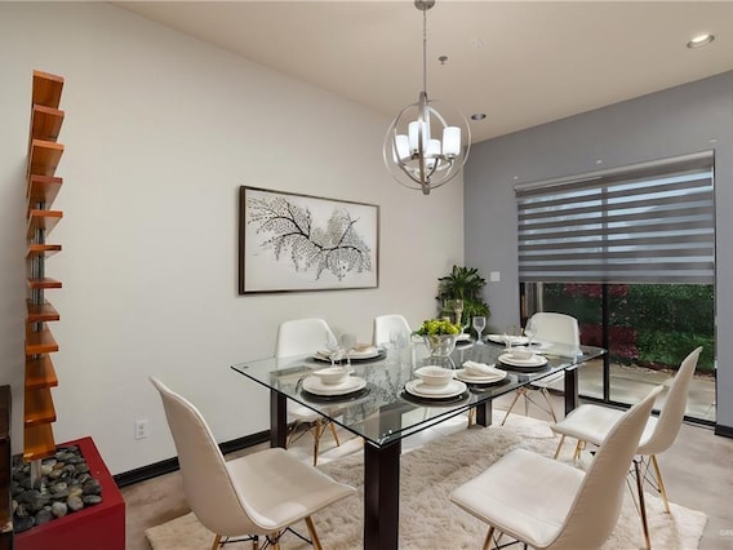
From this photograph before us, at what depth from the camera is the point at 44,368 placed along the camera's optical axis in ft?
5.09

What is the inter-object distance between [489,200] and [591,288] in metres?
1.46

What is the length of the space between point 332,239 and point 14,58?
2.14m

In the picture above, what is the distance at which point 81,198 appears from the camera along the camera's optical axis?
7.27 feet

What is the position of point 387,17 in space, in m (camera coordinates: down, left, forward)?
(-1.55, -0.13, 2.34)

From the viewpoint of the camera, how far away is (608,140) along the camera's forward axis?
3.53 m

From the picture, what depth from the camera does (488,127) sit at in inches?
162

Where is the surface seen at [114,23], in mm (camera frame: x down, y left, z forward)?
(-1459, 1463, 2326)

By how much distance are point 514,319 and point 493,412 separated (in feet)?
3.85

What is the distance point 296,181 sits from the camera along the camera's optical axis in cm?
315

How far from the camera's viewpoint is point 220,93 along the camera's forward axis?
9.00 ft

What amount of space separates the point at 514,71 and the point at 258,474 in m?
3.15

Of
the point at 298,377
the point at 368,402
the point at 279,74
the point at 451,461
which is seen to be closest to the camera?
the point at 368,402

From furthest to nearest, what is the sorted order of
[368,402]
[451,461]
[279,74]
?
[279,74] → [451,461] → [368,402]

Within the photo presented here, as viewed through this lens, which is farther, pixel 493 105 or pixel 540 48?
pixel 493 105

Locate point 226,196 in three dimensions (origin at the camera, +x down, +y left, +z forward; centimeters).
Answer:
(-55, 98, 277)

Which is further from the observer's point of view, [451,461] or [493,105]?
[493,105]

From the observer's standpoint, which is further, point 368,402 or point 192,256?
point 192,256

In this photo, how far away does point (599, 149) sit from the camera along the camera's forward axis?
11.7 ft

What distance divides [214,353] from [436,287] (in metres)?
2.55

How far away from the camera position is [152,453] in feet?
8.07

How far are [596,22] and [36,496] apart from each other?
3.70 meters

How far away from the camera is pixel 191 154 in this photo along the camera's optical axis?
2.62m
